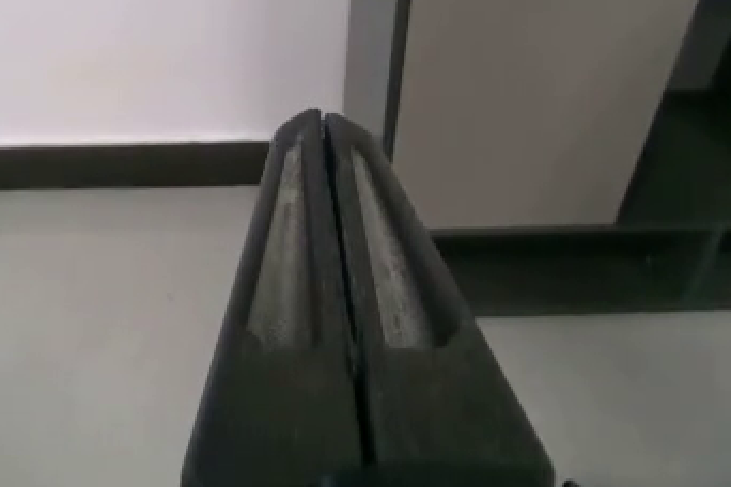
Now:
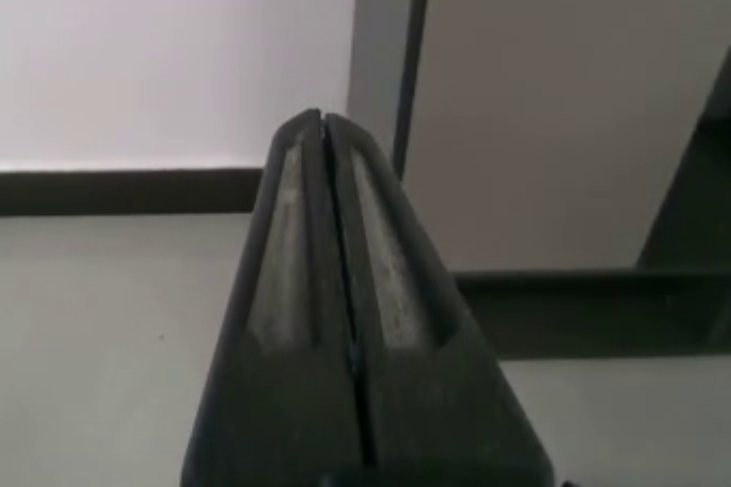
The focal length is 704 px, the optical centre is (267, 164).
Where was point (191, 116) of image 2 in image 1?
[196, 91]
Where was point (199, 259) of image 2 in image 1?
[207, 231]
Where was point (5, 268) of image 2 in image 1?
[22, 236]
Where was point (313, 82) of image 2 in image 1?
[311, 58]
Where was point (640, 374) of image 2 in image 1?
[621, 328]
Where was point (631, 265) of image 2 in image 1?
[610, 223]
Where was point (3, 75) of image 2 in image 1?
[18, 54]
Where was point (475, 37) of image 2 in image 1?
[459, 4]
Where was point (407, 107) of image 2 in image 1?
[397, 71]
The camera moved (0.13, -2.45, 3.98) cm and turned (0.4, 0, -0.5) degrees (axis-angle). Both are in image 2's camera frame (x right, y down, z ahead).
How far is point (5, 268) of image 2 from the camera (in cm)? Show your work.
Same point in image 1: (22, 236)
Lens distortion: small
Without the rotation = (22, 236) rotated by (-0.4, 0, 0.5) degrees = (21, 239)
Disparity in y = 239 - 268 = -29 px
Pixels from centre = 239 - 164 = 75 px
Depth = (focal length · move down - pixels from centre · move ahead) / disparity = (704 · (-2.45) - 75 · 3.98) / (-29) = (-1724.8 - 298.5) / (-29) = -2023.3 / (-29) = 69.8 cm
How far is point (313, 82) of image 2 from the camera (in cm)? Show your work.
Same point in image 1: (311, 58)
Lens distortion: small
Without the rotation = (311, 58) rotated by (-0.4, 0, 0.5) degrees = (312, 63)
Disparity in y = 63 - 82 = -19 px
Pixels from centre = 63 - 164 = -101 px
Depth = (focal length · move down - pixels from centre · move ahead) / disparity = (704 · (-2.45) - (-101) · 3.98) / (-19) = (-1724.8 - (-401.98)) / (-19) = -1322.82 / (-19) = 69.6 cm
